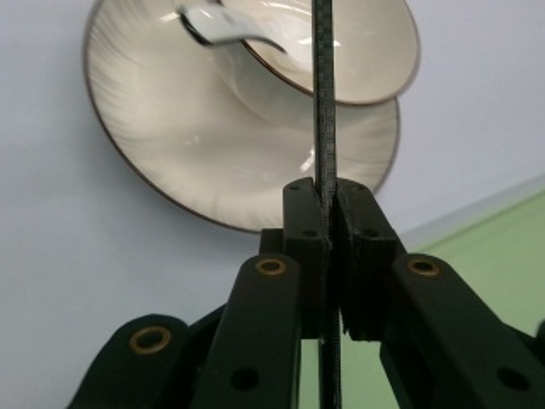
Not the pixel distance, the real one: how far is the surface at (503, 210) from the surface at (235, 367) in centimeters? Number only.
29.2

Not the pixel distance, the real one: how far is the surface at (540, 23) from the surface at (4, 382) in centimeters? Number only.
54.9

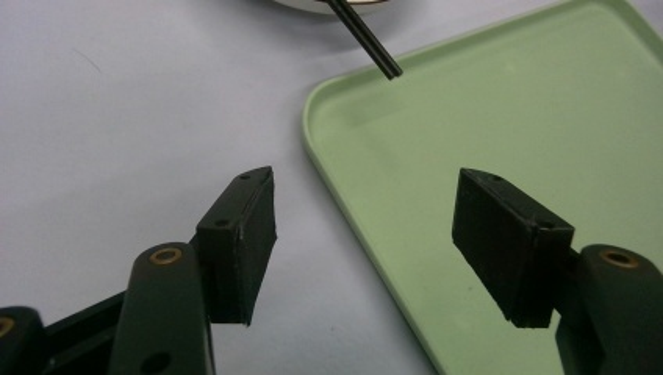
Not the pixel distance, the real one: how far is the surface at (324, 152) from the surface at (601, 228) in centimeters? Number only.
20.0

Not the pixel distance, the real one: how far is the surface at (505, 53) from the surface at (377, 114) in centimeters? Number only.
13.9

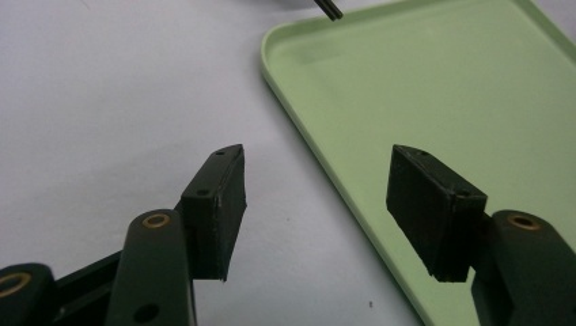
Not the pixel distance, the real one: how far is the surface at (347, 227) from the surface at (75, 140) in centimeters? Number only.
15.2

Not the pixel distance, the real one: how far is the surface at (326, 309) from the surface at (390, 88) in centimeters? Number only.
16.5

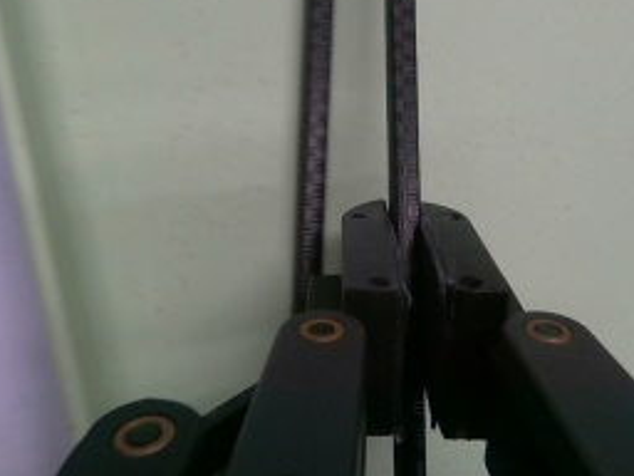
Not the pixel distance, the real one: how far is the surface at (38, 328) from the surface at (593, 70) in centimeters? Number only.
14.4

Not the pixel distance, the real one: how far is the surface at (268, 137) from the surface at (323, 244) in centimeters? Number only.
2.5

